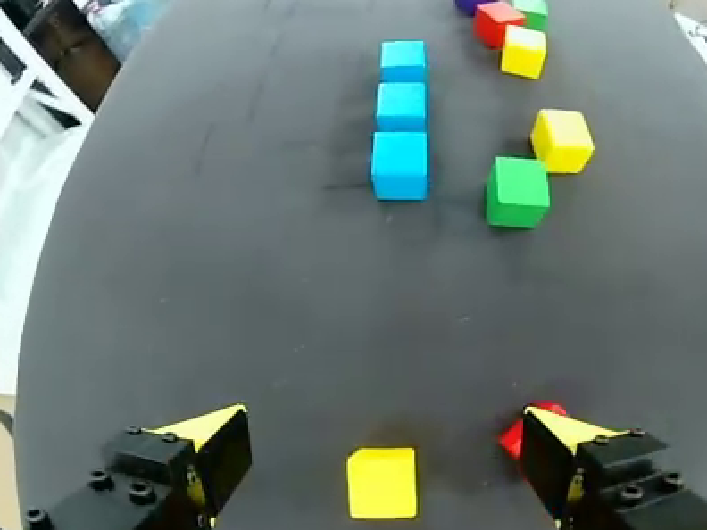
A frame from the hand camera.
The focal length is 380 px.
Of right or left, which half of the picture lacks the green cube at pixel column 515, row 195?
Answer: left
Which direction, left or right as seen by the camera, moves the blue cube at pixel column 399, row 165 horizontally farther from the small rigid yellow cube at pixel column 527, row 45?
Answer: left
If a gripper meant to grasp the rightmost of the blue cube at pixel column 399, row 165 or the green cube at pixel column 515, row 195 in the image slipped onto the other one, which did it end up grasping?
Answer: the blue cube
If the small rigid yellow cube at pixel column 527, row 45 were pushed sideways toward the image's middle, would it go left or right?
Answer: left
